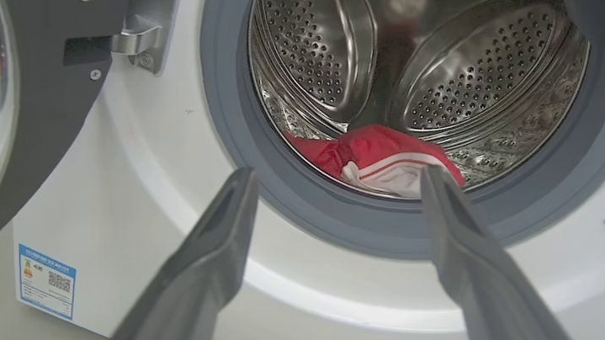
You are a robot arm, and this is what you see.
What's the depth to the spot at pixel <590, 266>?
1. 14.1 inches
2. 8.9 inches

1. 14.1 inches

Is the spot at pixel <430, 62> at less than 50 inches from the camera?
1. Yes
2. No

1. Yes

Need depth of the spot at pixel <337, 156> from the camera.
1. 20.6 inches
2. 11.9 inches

1. 20.6 inches

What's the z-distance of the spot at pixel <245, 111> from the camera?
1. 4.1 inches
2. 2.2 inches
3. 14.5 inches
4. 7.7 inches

3. 14.5 inches

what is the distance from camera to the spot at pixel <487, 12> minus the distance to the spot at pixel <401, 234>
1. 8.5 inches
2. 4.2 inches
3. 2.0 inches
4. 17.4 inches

1. 8.5 inches

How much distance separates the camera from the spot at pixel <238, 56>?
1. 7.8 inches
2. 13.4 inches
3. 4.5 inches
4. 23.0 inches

2. 13.4 inches

